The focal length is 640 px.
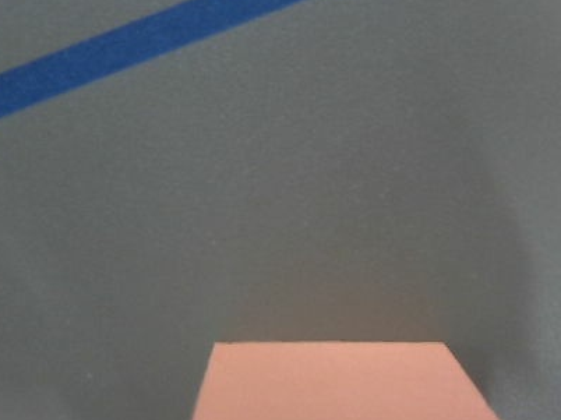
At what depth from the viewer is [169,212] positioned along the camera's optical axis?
16.6cm

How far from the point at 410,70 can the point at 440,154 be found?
23mm

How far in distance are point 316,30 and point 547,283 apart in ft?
0.297

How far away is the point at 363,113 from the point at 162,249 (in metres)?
0.062

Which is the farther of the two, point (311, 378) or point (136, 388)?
point (136, 388)

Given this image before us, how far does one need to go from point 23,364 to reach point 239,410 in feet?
0.242

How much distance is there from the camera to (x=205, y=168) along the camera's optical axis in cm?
16.5

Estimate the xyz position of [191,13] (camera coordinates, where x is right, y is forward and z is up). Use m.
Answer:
(-0.022, 0.158, 0.049)

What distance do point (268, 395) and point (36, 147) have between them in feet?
0.277

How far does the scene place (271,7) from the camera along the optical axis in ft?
0.519

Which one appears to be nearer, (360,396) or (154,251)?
(360,396)

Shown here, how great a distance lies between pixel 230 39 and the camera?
0.160 metres

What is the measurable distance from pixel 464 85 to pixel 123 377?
0.382 feet

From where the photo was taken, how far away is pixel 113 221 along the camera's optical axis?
0.167m

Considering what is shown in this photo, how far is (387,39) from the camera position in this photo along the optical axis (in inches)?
6.29

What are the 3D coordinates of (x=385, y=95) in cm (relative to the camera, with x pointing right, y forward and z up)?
(2.7, 16.2, 2.9)

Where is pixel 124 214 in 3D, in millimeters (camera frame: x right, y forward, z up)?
(-39, 167, -1)

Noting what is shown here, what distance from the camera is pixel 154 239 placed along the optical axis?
0.167 meters

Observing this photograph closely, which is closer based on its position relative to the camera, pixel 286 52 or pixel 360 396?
pixel 360 396

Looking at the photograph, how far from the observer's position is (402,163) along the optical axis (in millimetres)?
164

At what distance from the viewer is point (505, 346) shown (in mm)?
172
